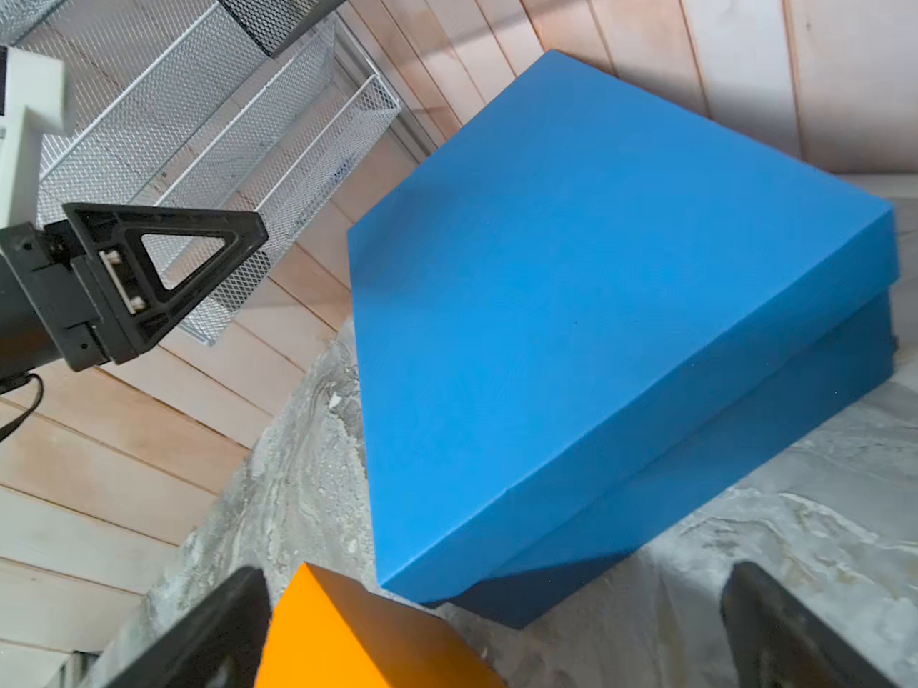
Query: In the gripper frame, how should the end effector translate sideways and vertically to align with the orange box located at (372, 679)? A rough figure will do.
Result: Left: 52 mm, down: 115 mm
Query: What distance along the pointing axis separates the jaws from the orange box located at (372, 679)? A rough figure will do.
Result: 48 mm
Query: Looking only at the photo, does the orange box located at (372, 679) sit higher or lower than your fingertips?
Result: Lower
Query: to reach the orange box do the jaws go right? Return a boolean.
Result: False
